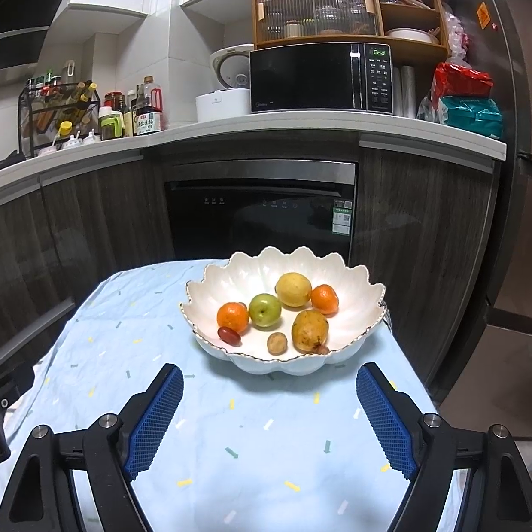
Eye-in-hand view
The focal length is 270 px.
<question>Width of the yellow lemon at (293, 289) please. No need to be exact. Say it as you would aloud.</question>
<answer>six centimetres</answer>
<question>Which has more distance from the camera: the built-in dishwasher at (260, 212) or the green apple at (264, 310)?</question>
<answer>the built-in dishwasher</answer>
<question>So which is further, the microwave at (320, 77) or the brownish pear at (309, 330)?</question>
<answer>the microwave</answer>
<question>I need the width of the green apple at (264, 310). No need to be exact. Say it as you would aloud.</question>
<answer>five centimetres</answer>
<question>Which of these is closer to the viewer: the dark red date at (228, 335) or the pale blue cloth at (257, 427)?</question>
<answer>the pale blue cloth</answer>
<question>What's the straight distance from the white scalloped bowl at (359, 294) over to the pale blue cloth at (257, 427)? No need to be exact. Say it as you would aloud.</question>
<answer>twenty-five centimetres</answer>
